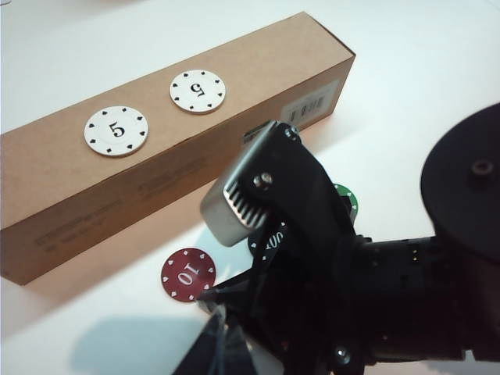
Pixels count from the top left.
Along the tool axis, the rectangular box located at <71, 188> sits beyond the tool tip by 0.115 metres.
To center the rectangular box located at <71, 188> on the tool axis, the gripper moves 0.099 metres left and 0.021 metres down.
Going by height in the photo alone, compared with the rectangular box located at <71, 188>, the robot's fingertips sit lower.
